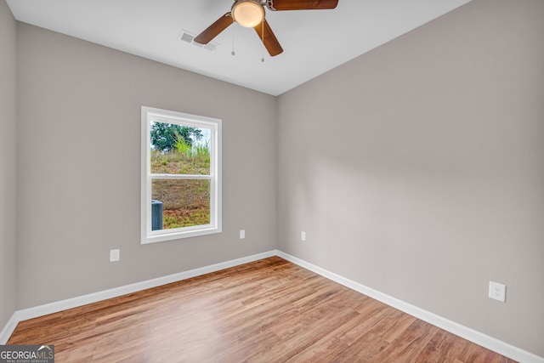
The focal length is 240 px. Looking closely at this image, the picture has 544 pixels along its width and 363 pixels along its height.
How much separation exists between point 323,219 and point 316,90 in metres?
1.75

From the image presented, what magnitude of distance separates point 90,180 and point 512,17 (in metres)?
3.83

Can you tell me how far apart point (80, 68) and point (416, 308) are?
3988mm

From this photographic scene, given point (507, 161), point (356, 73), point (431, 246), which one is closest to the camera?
point (507, 161)

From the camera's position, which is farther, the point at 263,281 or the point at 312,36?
the point at 263,281

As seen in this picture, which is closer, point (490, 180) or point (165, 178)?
point (490, 180)

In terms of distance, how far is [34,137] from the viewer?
2197 mm

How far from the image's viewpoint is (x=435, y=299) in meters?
2.11

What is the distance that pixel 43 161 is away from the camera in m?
2.24

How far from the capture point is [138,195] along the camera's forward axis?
2719 mm

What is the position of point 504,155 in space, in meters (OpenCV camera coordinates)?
(1.70, -0.19, 1.75)

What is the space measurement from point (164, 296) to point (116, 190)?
4.09 feet

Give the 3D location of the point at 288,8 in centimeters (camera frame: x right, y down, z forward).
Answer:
(11, -117, 164)

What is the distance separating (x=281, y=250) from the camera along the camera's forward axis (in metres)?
3.87

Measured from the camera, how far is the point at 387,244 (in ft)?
8.09

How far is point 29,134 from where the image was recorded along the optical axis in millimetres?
2174

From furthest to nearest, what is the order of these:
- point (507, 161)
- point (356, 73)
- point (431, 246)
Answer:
point (356, 73)
point (431, 246)
point (507, 161)

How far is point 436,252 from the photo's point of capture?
2113 mm

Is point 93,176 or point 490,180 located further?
point 93,176

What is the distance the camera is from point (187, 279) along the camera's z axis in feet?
9.93

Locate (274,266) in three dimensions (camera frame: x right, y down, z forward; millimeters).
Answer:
(31, 1220, 3453)

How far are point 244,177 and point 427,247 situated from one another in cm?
241

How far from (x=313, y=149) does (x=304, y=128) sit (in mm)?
353
